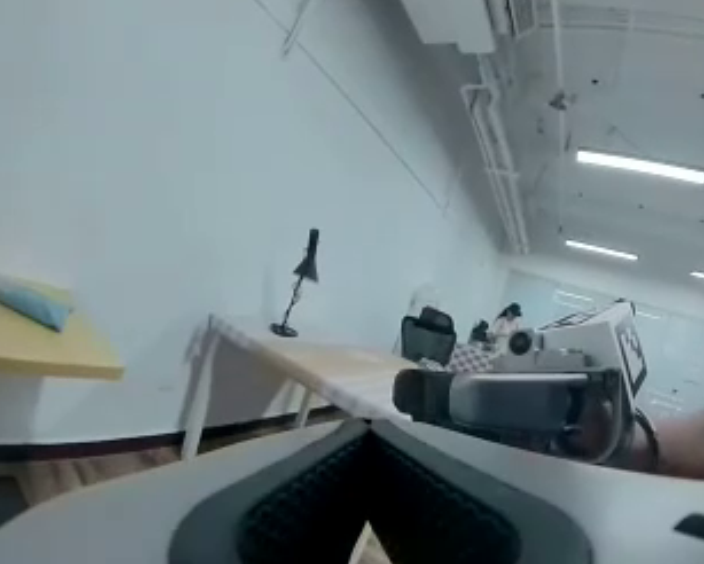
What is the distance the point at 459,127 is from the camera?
11.107 feet

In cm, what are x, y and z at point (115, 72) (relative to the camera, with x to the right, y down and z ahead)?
(-84.0, -71.7, 95.4)

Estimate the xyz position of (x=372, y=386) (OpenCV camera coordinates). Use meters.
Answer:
(0.078, 0.403, 1.315)

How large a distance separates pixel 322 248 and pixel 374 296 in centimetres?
87.5

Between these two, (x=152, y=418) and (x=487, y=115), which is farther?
(x=487, y=115)

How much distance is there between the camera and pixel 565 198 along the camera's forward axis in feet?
16.828

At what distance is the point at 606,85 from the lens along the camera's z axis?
2495mm

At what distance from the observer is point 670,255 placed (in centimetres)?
462.3

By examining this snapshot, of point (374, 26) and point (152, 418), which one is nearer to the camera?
point (152, 418)

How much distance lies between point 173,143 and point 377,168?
149.1 centimetres

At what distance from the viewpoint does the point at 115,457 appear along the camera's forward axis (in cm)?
134.5

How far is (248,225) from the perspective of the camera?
5.432 feet

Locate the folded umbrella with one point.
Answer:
(17, 301)

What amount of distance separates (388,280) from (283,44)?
2.028 m

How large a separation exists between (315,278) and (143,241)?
2.598 ft

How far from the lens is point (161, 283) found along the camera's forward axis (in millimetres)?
1367

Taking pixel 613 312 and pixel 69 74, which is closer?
pixel 613 312

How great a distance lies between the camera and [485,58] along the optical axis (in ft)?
6.663
